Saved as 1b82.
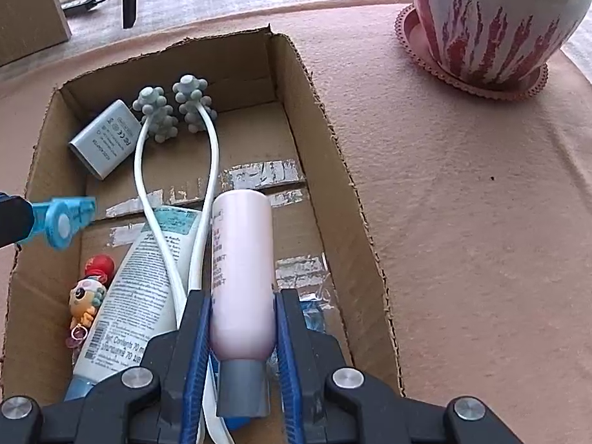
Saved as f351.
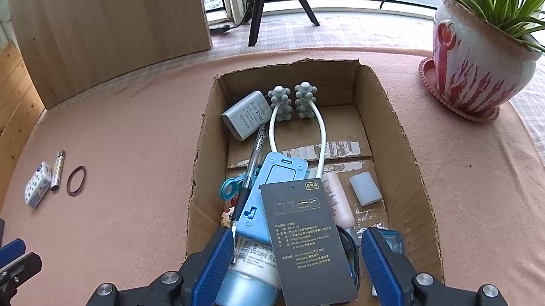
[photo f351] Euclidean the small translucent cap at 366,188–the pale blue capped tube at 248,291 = 13.7 cm.
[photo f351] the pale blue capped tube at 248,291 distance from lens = 15.1 cm.
